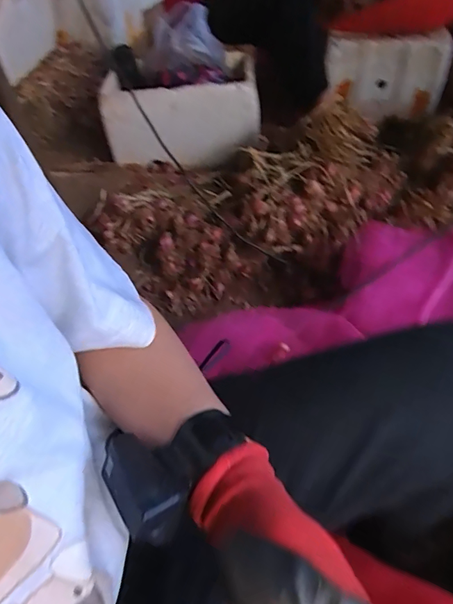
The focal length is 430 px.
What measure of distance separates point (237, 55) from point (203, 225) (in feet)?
2.576

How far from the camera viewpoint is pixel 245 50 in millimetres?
1492

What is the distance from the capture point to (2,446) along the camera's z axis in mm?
213

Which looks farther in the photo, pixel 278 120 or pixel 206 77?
pixel 278 120

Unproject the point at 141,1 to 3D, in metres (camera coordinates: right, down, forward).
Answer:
(-0.436, -1.539, 2.213)

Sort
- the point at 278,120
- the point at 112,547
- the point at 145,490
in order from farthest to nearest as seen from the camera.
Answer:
the point at 278,120 > the point at 112,547 > the point at 145,490

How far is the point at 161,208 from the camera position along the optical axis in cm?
111.3

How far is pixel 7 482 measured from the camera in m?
0.220

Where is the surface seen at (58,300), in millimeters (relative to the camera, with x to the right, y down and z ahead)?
(-109, -1, 279)

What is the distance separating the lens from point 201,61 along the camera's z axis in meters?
1.292

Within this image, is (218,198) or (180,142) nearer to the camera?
(218,198)

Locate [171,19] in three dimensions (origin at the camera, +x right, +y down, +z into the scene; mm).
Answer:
(-173, -897, 1373)

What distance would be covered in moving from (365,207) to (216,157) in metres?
0.593

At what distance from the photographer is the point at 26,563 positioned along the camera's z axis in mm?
231

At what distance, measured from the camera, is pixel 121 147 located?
142.7 cm

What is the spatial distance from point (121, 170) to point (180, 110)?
0.276m

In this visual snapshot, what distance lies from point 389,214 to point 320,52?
27.60 inches

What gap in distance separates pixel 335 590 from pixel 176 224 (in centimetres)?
94.1

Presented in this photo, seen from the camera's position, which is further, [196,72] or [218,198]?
[196,72]

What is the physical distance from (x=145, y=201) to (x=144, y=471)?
0.936m

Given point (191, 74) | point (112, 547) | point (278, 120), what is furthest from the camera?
point (278, 120)

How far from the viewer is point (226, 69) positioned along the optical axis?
1.434 meters

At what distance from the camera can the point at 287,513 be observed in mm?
242
